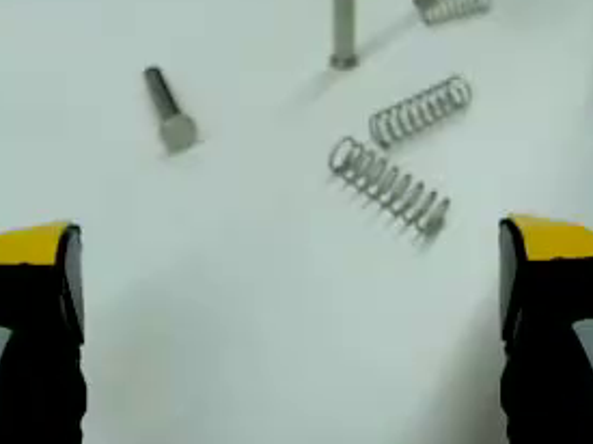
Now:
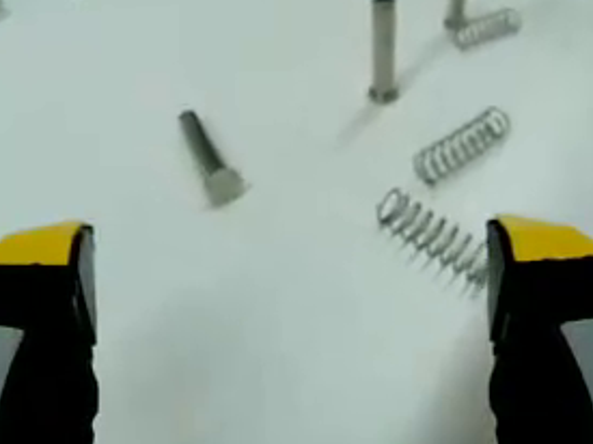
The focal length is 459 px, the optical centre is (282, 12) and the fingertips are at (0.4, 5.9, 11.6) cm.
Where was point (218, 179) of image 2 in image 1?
[173, 126]
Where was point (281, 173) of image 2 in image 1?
[239, 127]
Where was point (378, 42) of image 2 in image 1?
[339, 8]
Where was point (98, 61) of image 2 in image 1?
[76, 27]
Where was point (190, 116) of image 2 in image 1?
[155, 71]
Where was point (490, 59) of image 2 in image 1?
[458, 35]
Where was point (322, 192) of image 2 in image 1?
[277, 145]
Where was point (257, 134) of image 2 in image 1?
[220, 90]
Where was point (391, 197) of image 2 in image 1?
[344, 145]
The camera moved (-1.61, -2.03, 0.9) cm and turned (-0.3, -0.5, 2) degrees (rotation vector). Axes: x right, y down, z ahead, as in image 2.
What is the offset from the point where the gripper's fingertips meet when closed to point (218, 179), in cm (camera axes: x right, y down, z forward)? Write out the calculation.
Match in image 1: (173, 126)
Lens distortion: too large to triangulate
Depth ~ 18.2 cm
Right of the camera ~ -2.6 cm
Down from the camera ~ 7.0 cm
Offset = (right, down, depth) - fingertips = (-2.6, 7.0, 18.2) - (0.4, 5.9, 11.6) = (-3.0, 1.1, 6.6) cm
Would the fingertips close on that exact spot? no
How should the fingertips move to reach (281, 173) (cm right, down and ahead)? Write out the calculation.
Match in image 1: (239, 127)
Lens distortion: too large to triangulate
Depth ~ 20.0 cm
Right of the camera ~ 0.0 cm
Down from the camera ~ 7.3 cm
Offset = (right, down, depth) - fingertips = (0.0, 7.3, 20.0) - (0.4, 5.9, 11.6) = (-0.4, 1.4, 8.4) cm
Would the fingertips close on that exact spot? no
